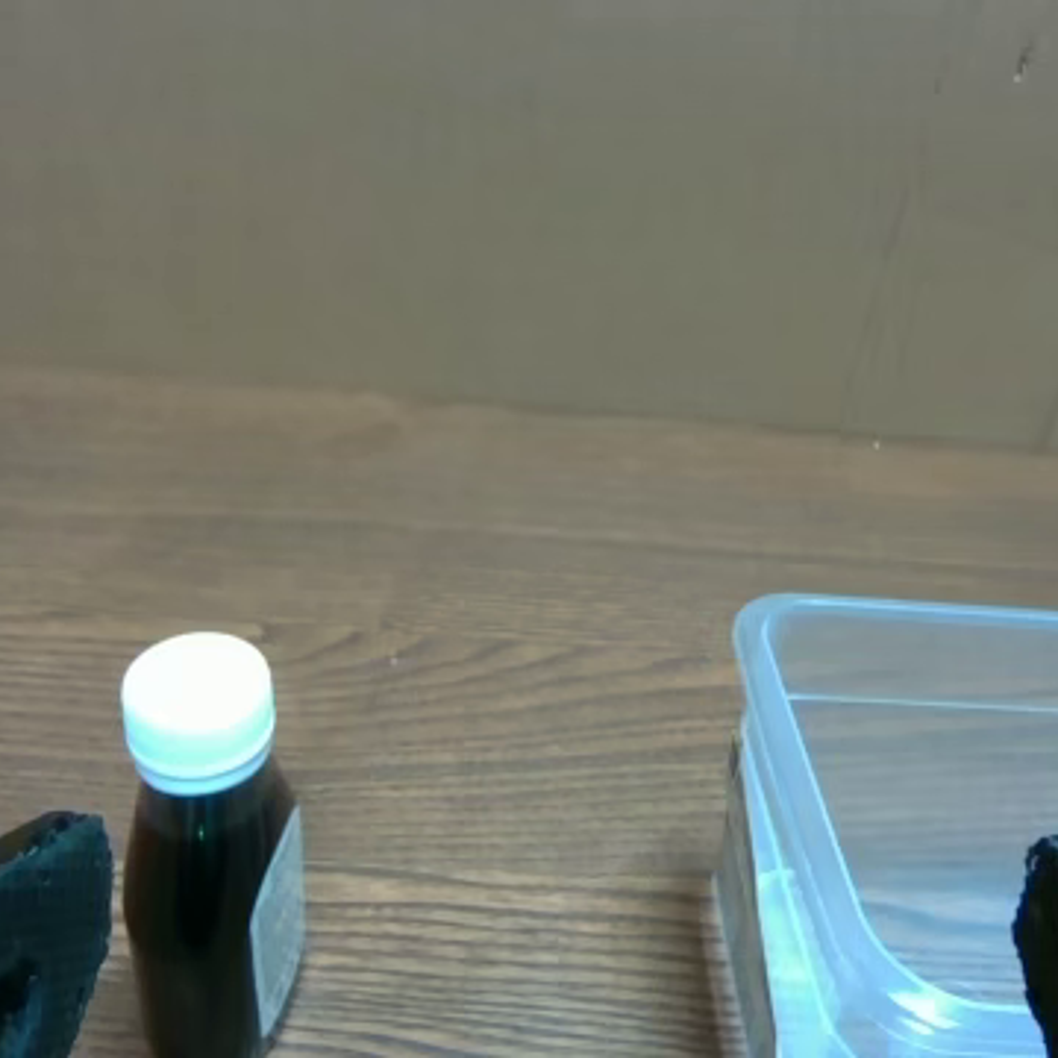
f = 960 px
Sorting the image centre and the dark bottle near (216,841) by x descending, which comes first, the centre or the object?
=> the centre
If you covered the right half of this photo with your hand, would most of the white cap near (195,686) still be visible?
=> yes
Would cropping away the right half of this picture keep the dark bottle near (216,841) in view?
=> yes
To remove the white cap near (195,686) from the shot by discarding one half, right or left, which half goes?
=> left
